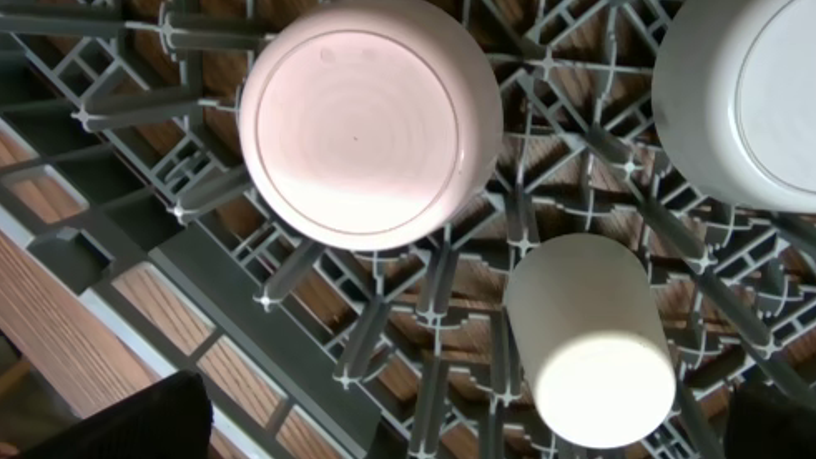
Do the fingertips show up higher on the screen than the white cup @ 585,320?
no
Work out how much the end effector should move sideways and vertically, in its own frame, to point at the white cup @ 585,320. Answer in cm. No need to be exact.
5 centimeters to the right and 6 centimeters down
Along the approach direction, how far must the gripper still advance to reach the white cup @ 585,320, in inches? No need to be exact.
4 inches
